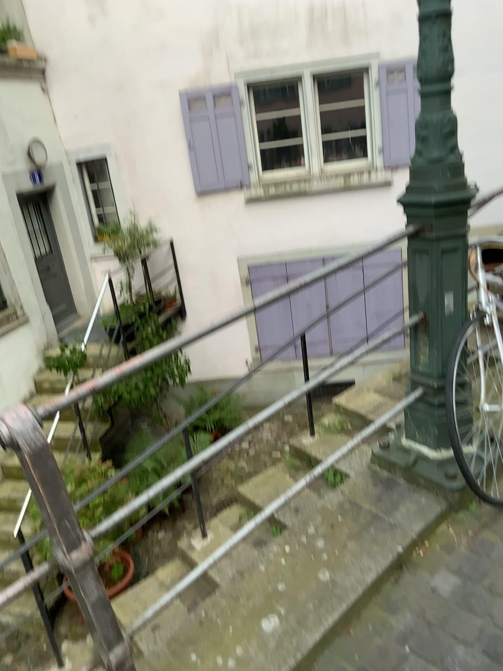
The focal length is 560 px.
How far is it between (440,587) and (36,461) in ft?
4.29

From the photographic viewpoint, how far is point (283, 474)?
3.98 metres

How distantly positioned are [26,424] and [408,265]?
136 cm

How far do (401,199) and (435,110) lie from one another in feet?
0.94

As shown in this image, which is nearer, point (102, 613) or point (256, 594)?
point (102, 613)

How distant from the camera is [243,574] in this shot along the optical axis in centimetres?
184

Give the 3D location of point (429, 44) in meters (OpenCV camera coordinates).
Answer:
(0.54, -0.87, 1.68)

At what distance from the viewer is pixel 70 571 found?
47.2 inches

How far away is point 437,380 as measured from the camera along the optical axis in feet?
6.55

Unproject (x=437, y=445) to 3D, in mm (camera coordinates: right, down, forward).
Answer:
(696, 421, 2090)

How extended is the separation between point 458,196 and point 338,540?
3.96 ft

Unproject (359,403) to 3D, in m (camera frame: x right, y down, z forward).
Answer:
(0.86, 0.57, 4.48)

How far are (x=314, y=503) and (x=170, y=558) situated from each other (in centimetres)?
207

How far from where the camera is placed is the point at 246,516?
3812 millimetres

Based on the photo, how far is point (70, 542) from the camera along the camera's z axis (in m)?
1.15

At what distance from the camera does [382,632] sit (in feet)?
5.33

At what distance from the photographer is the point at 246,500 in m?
3.92

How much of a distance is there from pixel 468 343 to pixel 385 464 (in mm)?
556

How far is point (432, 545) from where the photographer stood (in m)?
1.88
